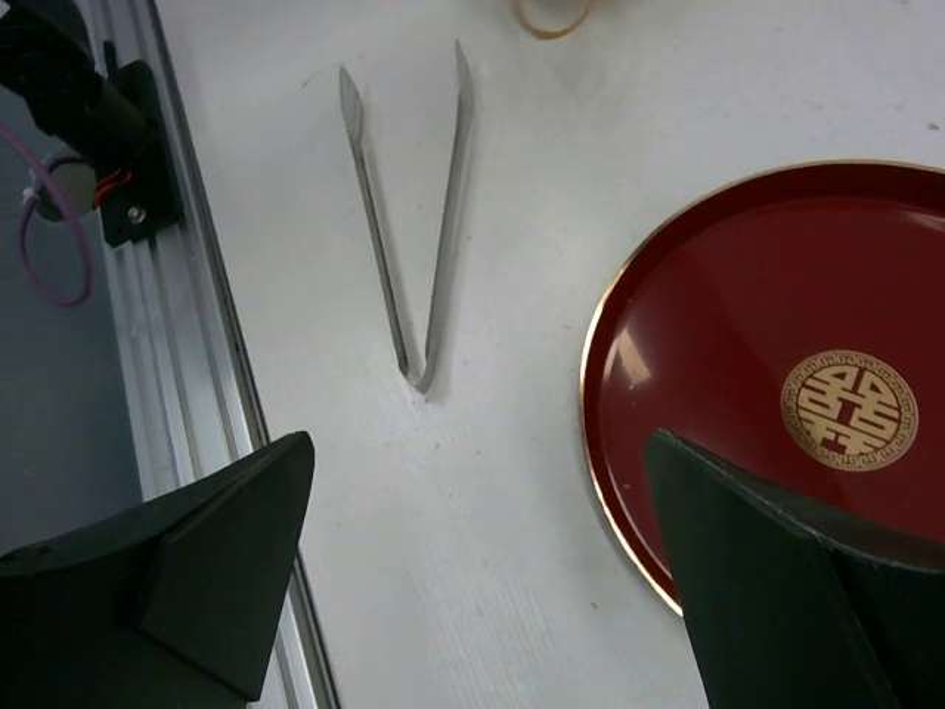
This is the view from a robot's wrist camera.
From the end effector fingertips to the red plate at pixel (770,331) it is 26.8 cm.
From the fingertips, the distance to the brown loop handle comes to 43.2 cm.
